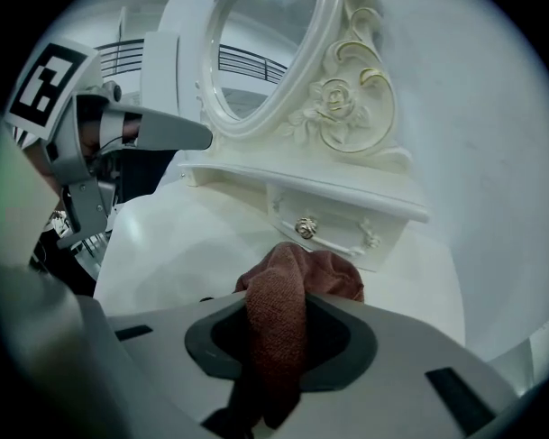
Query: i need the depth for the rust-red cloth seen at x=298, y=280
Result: From the lens, the rust-red cloth seen at x=298, y=280 is about 9.4 cm away.
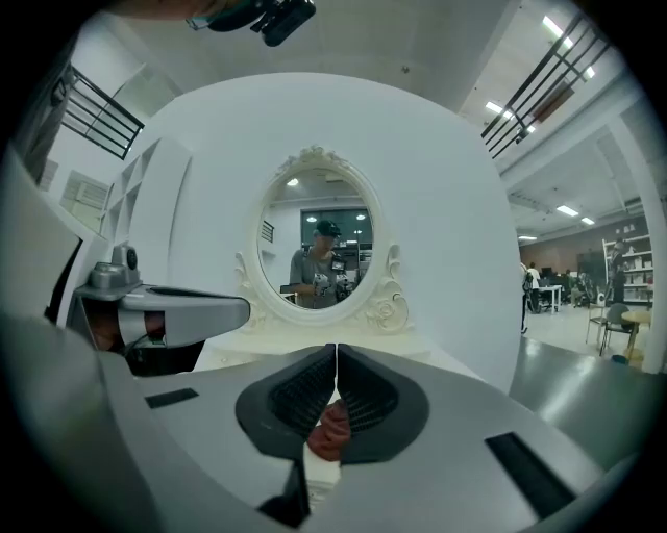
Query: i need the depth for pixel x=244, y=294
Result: From the lens, pixel x=244, y=294 is about 54.1 cm away.
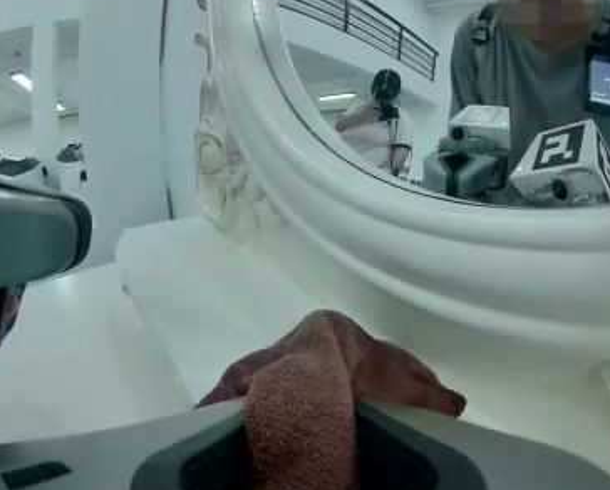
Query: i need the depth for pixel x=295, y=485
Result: From the lens, pixel x=295, y=485 is about 6.4 cm away.
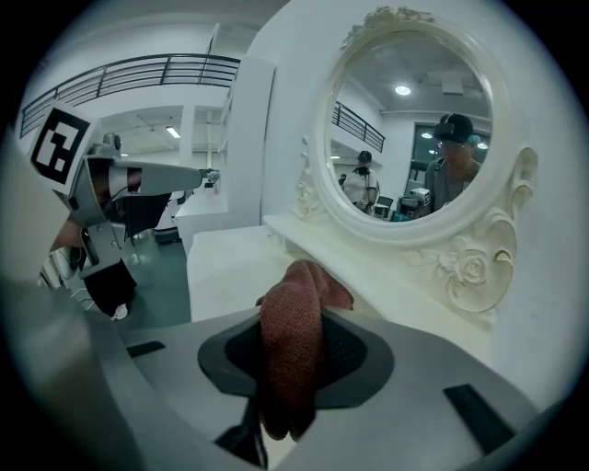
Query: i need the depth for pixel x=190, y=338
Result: From the lens, pixel x=190, y=338 is about 4.6 cm away.
